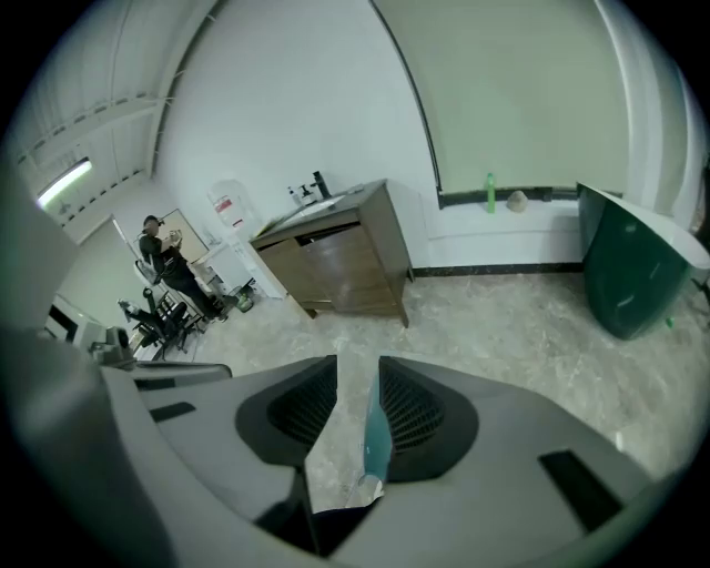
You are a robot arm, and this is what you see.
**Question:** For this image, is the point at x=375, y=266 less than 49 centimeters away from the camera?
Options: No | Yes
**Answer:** No

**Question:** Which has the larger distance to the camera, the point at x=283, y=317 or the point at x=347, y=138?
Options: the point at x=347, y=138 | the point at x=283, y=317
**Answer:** the point at x=283, y=317

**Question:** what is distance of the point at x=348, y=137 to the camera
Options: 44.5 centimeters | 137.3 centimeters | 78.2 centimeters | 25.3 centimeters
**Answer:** 78.2 centimeters

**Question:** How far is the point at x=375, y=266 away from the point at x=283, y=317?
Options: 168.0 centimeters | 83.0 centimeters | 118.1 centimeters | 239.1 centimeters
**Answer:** 118.1 centimeters

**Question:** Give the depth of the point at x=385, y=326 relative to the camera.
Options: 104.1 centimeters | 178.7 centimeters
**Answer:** 104.1 centimeters

